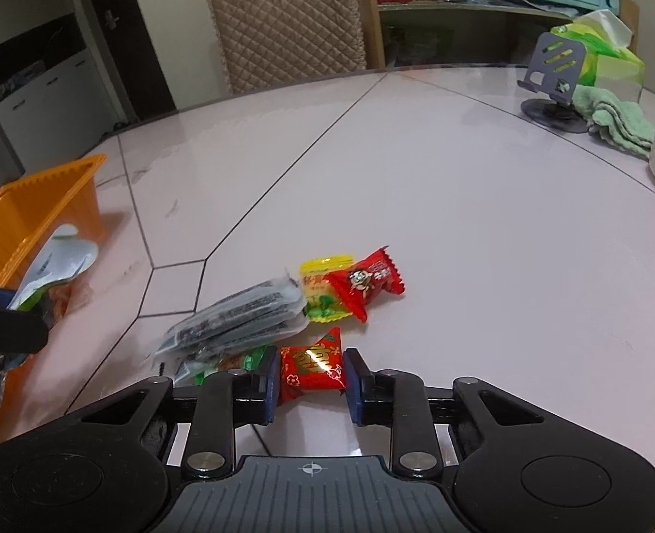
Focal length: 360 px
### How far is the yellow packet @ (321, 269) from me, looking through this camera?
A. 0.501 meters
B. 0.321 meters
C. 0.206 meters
C.

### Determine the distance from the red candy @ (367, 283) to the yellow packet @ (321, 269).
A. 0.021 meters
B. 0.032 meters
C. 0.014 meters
B.

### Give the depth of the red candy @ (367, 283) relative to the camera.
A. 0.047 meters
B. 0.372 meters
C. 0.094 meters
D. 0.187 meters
D.

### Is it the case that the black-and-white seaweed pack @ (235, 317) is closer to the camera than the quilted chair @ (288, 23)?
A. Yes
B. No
A.

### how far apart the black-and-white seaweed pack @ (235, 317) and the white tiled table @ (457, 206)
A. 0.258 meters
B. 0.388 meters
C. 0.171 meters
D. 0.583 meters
C.

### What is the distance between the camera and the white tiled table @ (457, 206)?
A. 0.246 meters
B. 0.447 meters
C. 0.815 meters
A.

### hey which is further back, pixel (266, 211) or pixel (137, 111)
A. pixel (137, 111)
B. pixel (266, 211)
A.

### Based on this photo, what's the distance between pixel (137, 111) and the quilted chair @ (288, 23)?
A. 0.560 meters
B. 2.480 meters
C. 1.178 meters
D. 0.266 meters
B.

